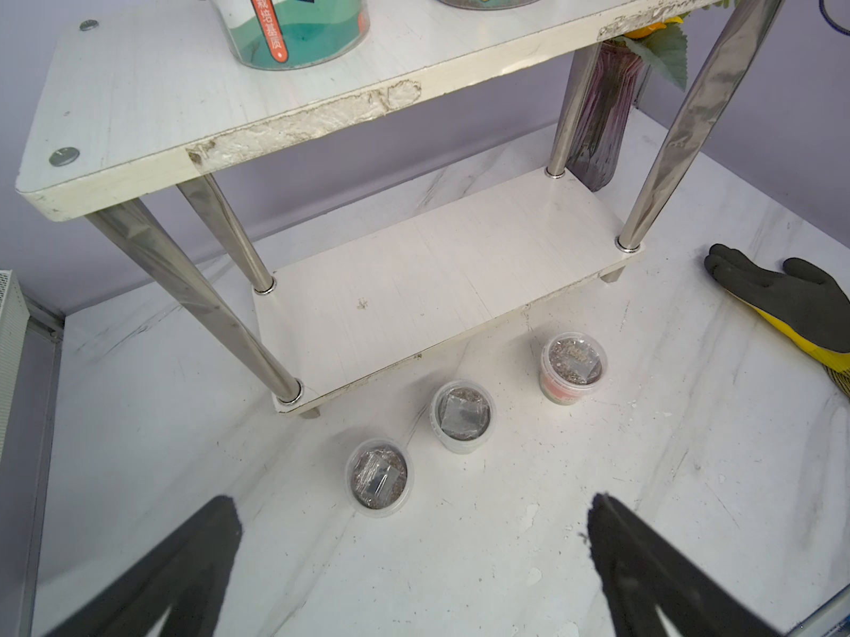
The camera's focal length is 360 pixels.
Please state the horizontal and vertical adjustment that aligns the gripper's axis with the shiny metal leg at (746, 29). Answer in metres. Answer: Right by 0.257 m / up by 0.147 m.
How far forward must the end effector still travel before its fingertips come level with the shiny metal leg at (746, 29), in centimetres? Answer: About 28.1 cm.
